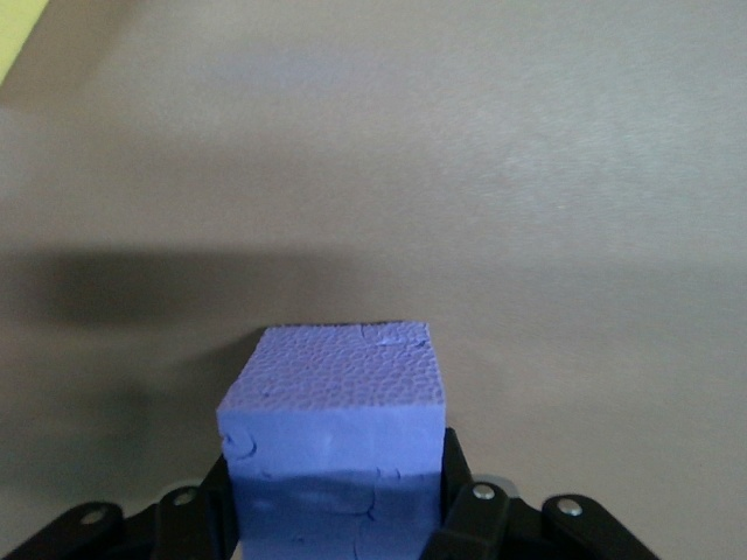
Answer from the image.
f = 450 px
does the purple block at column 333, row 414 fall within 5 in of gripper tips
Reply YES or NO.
YES
